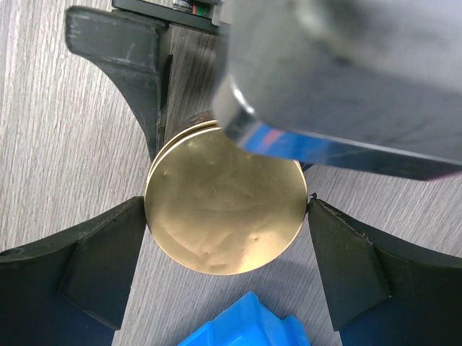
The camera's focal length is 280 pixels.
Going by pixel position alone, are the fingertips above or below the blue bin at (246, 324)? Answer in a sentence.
In the picture, the fingertips are above the blue bin at (246, 324).

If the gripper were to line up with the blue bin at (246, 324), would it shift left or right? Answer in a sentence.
The lateral correction needed for the blue bin at (246, 324) is to the right.

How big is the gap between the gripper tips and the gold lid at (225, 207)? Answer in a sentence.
The separation between the fingertips and the gold lid at (225, 207) measures 10 mm.

